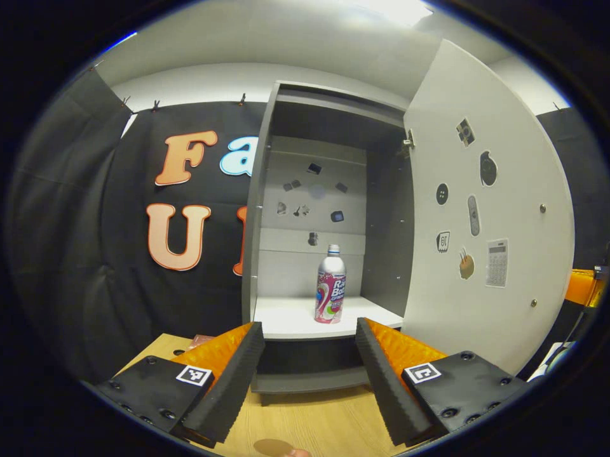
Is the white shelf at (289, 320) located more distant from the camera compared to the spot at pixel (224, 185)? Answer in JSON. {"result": false}
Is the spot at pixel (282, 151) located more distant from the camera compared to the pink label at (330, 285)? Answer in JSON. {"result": true}
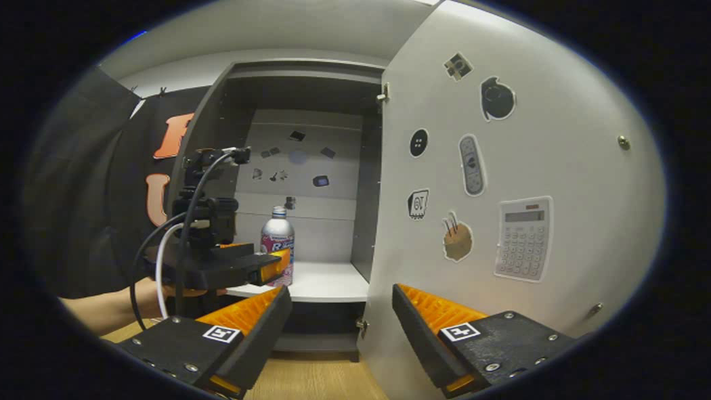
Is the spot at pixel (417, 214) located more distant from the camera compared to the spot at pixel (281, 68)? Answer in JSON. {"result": false}
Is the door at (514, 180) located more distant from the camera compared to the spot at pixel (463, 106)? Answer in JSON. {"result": false}
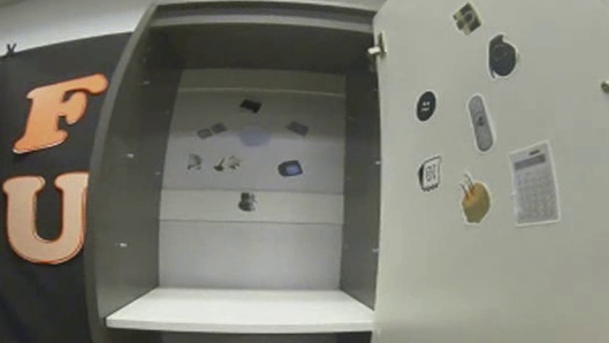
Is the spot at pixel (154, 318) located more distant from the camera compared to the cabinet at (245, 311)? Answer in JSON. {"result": false}
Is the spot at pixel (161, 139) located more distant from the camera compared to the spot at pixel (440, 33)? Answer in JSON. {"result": true}
